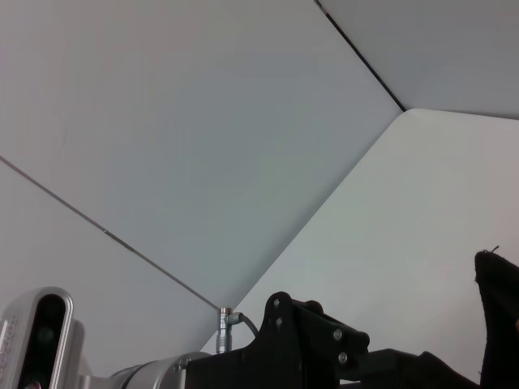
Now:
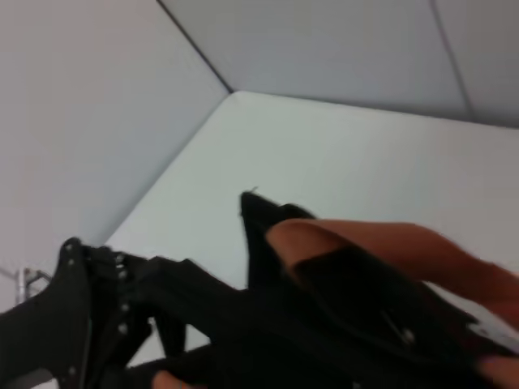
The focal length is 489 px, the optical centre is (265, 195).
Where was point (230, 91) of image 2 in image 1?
[403, 109]
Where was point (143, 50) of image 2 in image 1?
[316, 71]
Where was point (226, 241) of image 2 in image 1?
[404, 275]
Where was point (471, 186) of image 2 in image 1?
out of view
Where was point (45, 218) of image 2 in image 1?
[221, 236]
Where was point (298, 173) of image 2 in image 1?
[492, 202]
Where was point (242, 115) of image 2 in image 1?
[419, 134]
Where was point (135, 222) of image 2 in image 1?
[302, 244]
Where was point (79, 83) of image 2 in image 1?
[256, 107]
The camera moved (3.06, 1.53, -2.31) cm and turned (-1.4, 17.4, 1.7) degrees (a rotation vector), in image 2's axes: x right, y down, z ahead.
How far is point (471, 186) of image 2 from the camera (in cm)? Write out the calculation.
In image 1: out of view, so can't triangulate
Depth by eye: about 43.0 cm
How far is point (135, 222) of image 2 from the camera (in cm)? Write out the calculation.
In image 1: (302, 244)
Lens distortion: small
Without the rotation = (302, 244) rotated by (1.4, -17.4, -1.7) degrees = (153, 234)
Shift in x = 153 - 135 = 18 px
Pixels from centre = 153 - 265 = -112 px
Depth = (focal length * move right - pixels from centre * move ahead) / shift = (489 * 3.06 - (-112) * (-2.31)) / 18 = (1496.34 - 258.72) / 18 = 1237.62 / 18 = 68.8 cm
